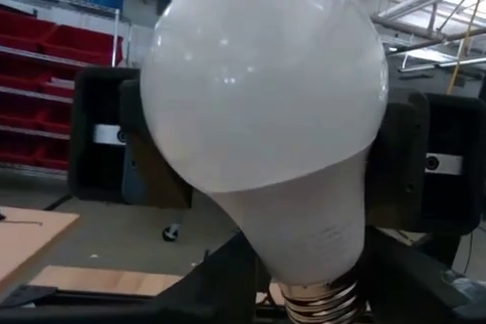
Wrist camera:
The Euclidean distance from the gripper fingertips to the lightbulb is 5.9 cm.
